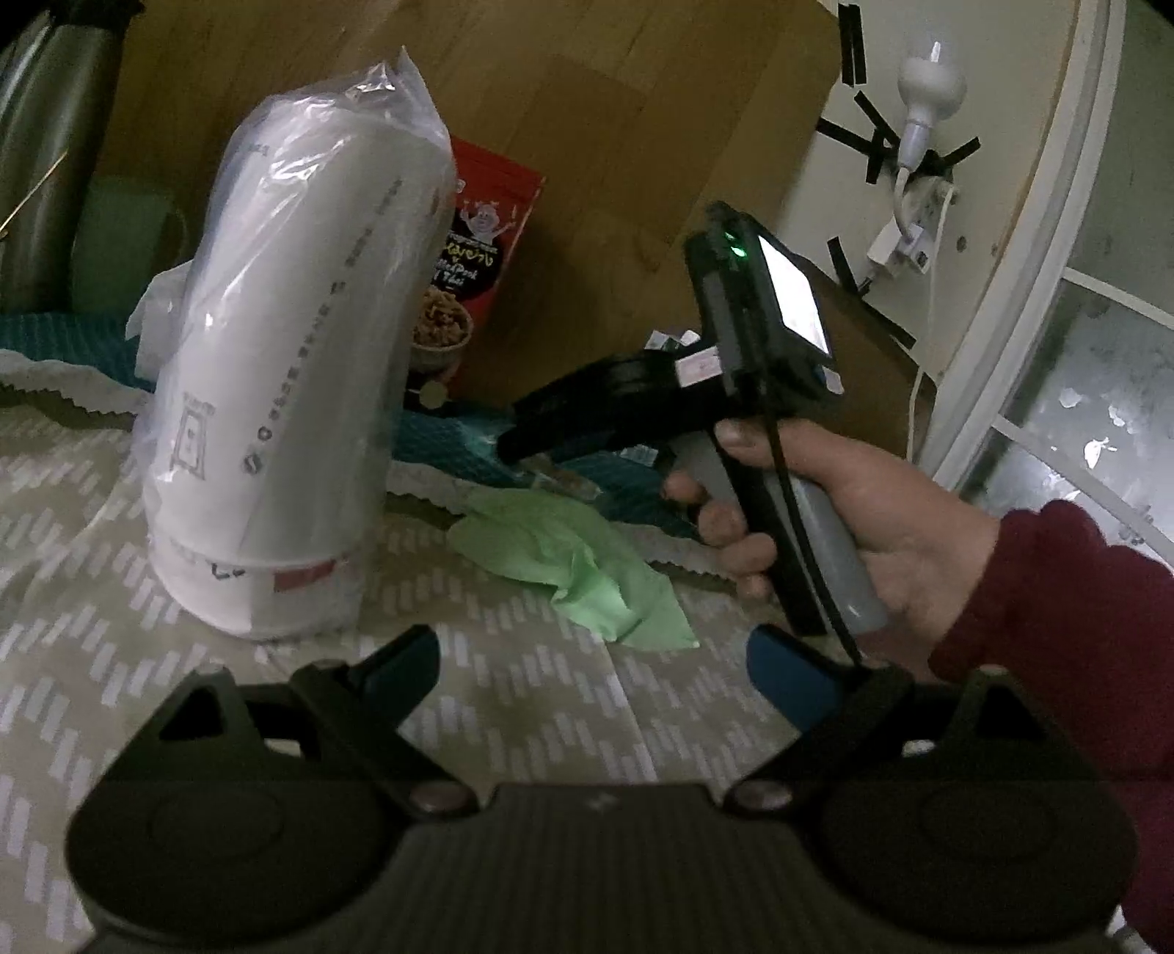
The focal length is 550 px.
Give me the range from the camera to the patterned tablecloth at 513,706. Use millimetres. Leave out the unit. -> 171
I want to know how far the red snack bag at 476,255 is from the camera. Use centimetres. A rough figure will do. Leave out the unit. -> 32
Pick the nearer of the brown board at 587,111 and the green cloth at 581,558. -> green cloth
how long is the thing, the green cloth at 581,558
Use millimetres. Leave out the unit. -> 132
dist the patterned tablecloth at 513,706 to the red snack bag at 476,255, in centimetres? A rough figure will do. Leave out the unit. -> 28
